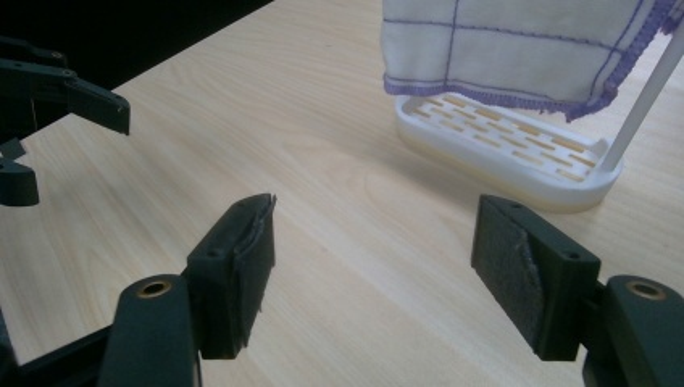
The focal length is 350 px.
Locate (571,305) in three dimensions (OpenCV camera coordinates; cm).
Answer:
(4.5, 2.2, 6.8)

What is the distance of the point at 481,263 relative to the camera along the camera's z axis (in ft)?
0.32

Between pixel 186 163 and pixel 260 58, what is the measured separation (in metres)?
0.18

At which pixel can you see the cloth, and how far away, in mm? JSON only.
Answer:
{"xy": [523, 49], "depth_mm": 183}

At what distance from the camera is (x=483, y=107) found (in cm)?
29.2

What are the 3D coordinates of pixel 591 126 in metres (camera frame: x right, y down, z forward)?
(0.198, -0.053, 0.276)

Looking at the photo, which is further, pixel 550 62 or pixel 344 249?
pixel 344 249

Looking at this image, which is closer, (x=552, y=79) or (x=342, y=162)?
(x=552, y=79)

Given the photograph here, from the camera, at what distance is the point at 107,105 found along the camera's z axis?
0.23 m

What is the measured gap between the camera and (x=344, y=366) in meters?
0.20

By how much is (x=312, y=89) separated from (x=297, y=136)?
0.07m

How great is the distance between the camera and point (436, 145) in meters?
0.27

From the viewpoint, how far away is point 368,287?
222 mm

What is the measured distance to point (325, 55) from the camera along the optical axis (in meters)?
0.42

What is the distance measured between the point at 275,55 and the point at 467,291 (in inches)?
14.18

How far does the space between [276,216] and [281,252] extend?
0.03 meters

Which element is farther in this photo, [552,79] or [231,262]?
[552,79]

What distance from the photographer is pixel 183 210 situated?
0.29 m
